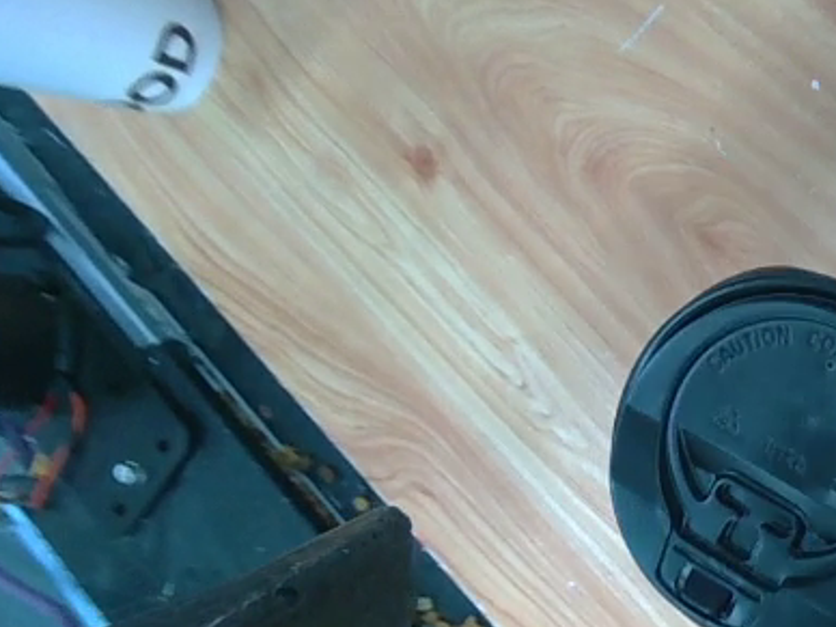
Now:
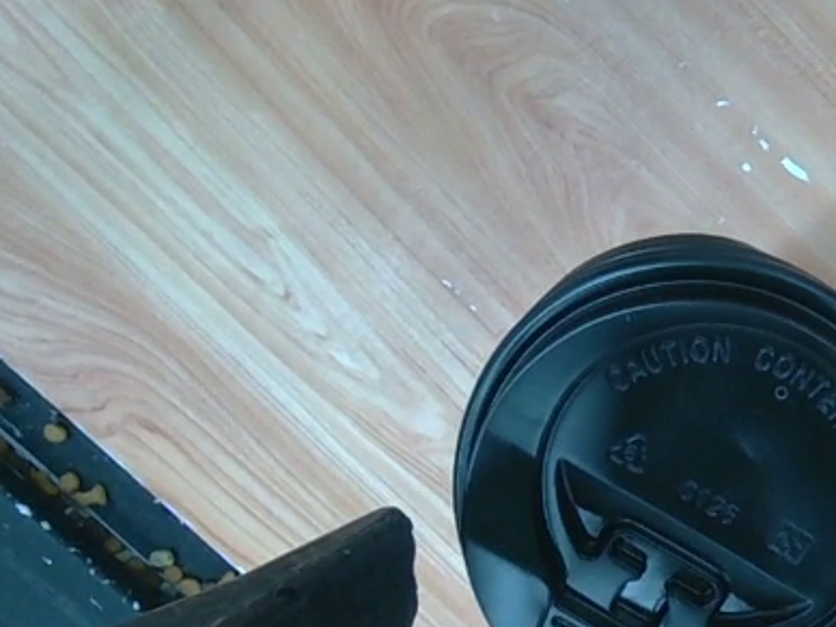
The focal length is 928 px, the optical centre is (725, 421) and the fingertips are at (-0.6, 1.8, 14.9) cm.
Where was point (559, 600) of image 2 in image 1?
[678, 532]
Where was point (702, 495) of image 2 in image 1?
[780, 449]
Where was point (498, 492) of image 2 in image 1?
[634, 445]
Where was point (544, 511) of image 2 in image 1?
[669, 468]
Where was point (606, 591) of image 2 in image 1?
[714, 529]
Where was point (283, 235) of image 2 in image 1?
[523, 342]
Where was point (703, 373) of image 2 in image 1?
[775, 355]
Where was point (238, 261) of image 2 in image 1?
[492, 363]
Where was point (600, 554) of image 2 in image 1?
[708, 499]
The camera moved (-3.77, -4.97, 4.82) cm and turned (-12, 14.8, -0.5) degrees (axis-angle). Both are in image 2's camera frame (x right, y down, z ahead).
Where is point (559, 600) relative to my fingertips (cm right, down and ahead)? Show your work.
Same point in image 1: (678, 532)
Lens distortion: small
Corrected for the turn = (678, 532) rotated by (12, -14.8, 0.5) degrees = (428, 335)
Shift in y = 335 - 600 = -265 px
Pixels from centre = 335 - 421 = -86 px
Depth = (focal length · move down - pixels from centre · move ahead) / shift = (928 · (-4.97) - (-86) · 4.82) / (-265) = (-4612.16 - (-414.52)) / (-265) = -4197.64 / (-265) = 15.8 cm
Right of the camera = (x - centre x) · depth / focal length = (559 - 725) · 15.8 / 928 = -2.8 cm
Down from the camera = (y - centre y) · depth / focal length = (600 - 421) · 15.8 / 928 = 3.0 cm
Offset = (right, down, depth) - fingertips = (-2.8, 3.0, 15.8) - (-0.6, 1.8, 14.9) = (-2.2, 1.2, 0.9) cm
Between the fingers? maybe
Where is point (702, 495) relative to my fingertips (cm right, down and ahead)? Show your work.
Same point in image 1: (780, 449)
Lens distortion: small
Corrected for the turn = (780, 449) rotated by (12, -14.8, 0.5) degrees = (536, 250)
Shift in y = 250 - 495 = -245 px
Pixels from centre = 250 - 421 = -171 px
Depth = (focal length · move down - pixels from centre · move ahead) / shift = (928 · (-4.97) - (-171) · 4.82) / (-245) = (-4612.16 - (-824.22)) / (-245) = -3787.94 / (-245) = 15.5 cm
Right of the camera = (x - centre x) · depth / focal length = (702 - 725) · 15.5 / 928 = -0.4 cm
Down from the camera = (y - centre y) · depth / focal length = (495 - 421) · 15.5 / 928 = 1.2 cm
Offset = (right, down, depth) - fingertips = (-0.4, 1.2, 15.5) - (-0.6, 1.8, 14.9) = (0.2, -0.6, 0.6) cm
Between the fingers? maybe
